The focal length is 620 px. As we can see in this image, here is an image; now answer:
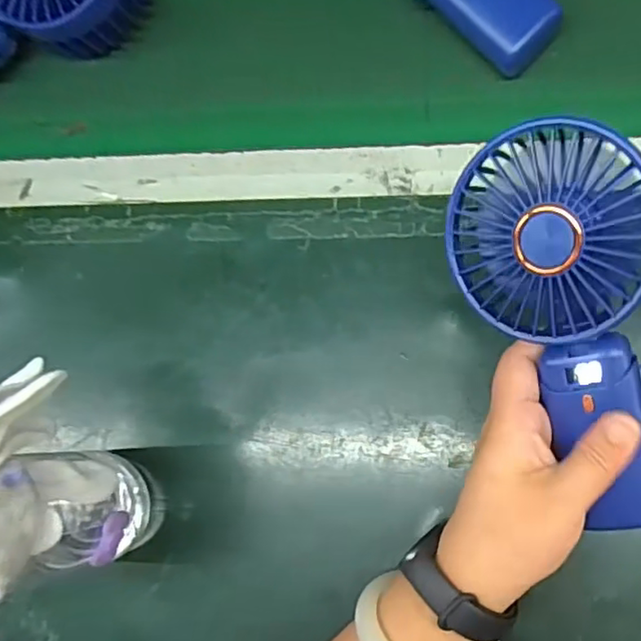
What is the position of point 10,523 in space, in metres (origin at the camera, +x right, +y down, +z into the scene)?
(-0.114, 0.081, 0.254)

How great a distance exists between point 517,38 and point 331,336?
19.2 cm

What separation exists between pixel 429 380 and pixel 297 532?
0.378 feet

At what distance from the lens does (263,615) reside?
354mm

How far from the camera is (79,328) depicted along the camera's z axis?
40.2cm

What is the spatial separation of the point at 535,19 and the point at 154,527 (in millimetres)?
354

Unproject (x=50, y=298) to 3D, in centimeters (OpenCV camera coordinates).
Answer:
(-15.1, -0.6, 40.9)

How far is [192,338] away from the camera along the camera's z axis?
38.2cm

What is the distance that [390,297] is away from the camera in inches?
14.02

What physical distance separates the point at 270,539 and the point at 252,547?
13mm

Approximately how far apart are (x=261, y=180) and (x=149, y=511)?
202mm

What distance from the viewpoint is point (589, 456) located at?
0.247 metres

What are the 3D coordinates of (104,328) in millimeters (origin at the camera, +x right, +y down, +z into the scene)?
(-119, 10, 397)

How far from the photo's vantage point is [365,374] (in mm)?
354

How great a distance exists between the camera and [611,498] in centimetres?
25.3

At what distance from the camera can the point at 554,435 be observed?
0.894ft

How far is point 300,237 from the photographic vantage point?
1.234 ft
